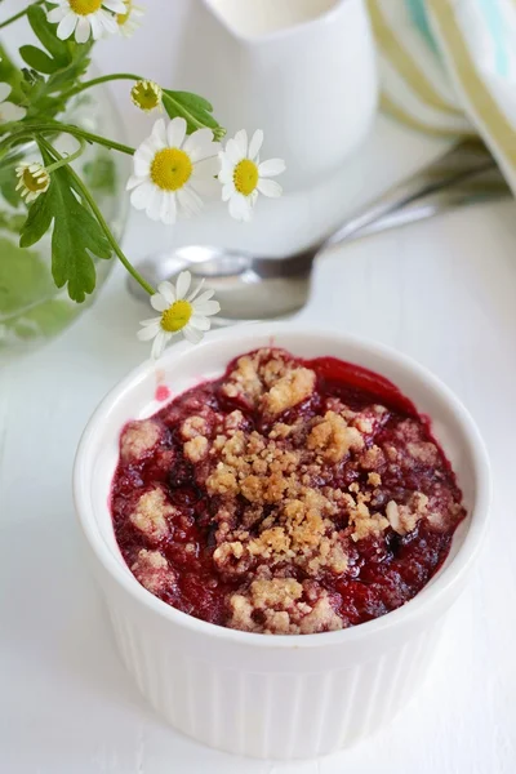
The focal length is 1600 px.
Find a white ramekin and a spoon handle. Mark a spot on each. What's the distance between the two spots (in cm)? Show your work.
White ramekin: pixel (275, 668), depth ≈ 34.6 cm
Spoon handle: pixel (419, 188), depth ≈ 50.0 cm
Difference in the image plane ≈ 13.1 cm
Depth difference = 50.0 - 34.6 = 15.4 cm
Distance = √(difference in the image plane² + depth difference²) = √(13.1² + 15.4²) = 20.2 cm
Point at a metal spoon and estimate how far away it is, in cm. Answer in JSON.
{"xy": [294, 272], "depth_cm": 48.0}
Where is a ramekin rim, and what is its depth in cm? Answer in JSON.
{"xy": [297, 639], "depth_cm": 34.2}
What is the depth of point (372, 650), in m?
0.349
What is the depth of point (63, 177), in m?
0.359
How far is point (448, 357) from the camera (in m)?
0.469
